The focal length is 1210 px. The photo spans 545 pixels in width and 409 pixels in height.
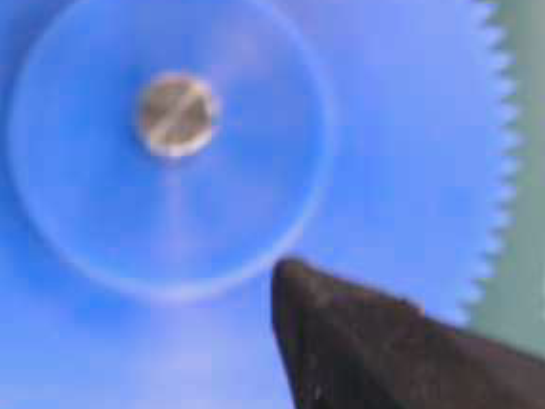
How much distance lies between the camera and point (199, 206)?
0.20 meters

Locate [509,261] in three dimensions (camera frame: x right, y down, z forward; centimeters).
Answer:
(4.8, 1.2, 25.5)

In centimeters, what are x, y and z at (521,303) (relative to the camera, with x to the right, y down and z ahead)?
(5.0, 2.0, 25.5)

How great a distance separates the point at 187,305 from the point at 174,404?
17mm

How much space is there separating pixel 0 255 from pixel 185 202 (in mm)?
34

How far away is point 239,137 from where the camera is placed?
0.671 feet

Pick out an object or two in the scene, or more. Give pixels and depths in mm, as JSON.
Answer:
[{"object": "shaft", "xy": [176, 113], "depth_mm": 197}]

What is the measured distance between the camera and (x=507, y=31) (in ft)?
0.86

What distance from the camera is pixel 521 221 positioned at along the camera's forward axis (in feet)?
0.84

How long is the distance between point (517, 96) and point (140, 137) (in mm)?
95

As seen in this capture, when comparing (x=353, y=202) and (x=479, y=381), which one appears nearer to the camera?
(x=479, y=381)

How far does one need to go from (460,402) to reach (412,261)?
0.10m

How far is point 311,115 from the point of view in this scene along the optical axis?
0.21 meters

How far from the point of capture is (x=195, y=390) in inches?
8.18

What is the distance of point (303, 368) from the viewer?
156 millimetres

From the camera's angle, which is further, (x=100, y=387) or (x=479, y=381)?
(x=100, y=387)

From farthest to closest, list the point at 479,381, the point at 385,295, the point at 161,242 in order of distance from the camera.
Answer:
the point at 161,242
the point at 385,295
the point at 479,381

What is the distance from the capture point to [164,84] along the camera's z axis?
0.648 feet
